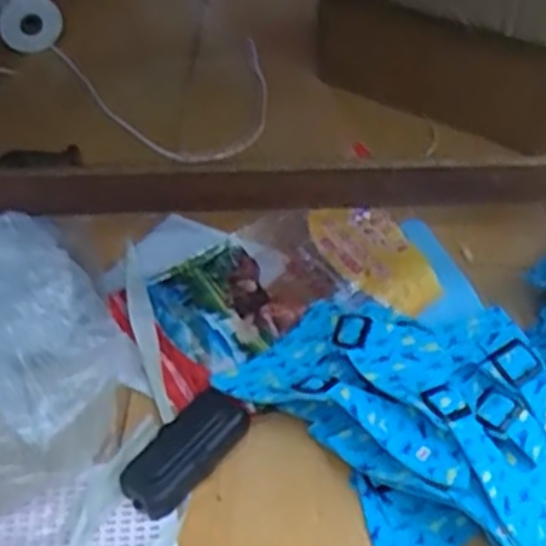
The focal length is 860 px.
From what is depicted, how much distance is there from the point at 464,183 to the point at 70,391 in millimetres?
342

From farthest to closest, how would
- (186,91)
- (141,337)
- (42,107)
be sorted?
(186,91) > (42,107) > (141,337)

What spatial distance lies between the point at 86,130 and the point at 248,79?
0.256m

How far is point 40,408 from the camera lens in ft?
2.080

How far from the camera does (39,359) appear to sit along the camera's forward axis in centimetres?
65.5

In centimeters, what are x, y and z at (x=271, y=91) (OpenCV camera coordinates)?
(-0.2, -22.5, 106.6)

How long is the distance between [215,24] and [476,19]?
1.691 feet

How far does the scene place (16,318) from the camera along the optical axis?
64.6 cm

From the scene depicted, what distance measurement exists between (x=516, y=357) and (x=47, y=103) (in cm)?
62.8

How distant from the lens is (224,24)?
1.306 metres

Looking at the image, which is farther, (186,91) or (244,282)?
(186,91)

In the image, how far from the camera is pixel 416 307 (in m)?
0.766

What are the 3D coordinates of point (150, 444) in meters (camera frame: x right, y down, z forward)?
(-0.098, 0.137, 0.690)

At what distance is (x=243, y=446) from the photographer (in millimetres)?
697

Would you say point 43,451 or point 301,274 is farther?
point 301,274

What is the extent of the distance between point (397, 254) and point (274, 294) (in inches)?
4.57

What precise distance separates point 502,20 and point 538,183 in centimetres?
26.8

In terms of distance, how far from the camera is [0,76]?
110.4 centimetres

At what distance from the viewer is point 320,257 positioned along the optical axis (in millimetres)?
801

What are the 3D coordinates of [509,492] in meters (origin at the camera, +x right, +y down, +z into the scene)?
(0.163, 0.152, 0.603)

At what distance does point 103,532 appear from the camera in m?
0.648

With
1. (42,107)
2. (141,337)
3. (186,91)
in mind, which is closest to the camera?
(141,337)

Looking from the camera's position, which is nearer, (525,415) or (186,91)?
(525,415)
